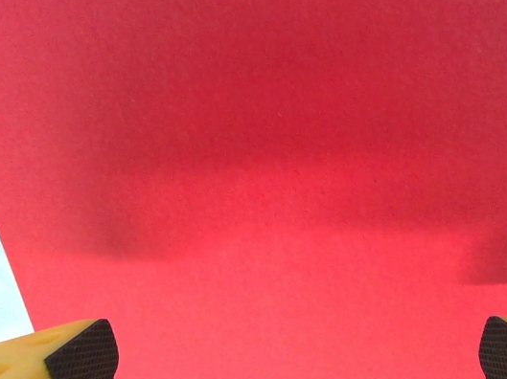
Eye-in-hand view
For the fingertips to be even with the red sheet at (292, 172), the arm must advance 2.2 centimetres.
Getting the TCP in line with the red sheet takes 0.1 centimetres left and 3.5 centimetres up.
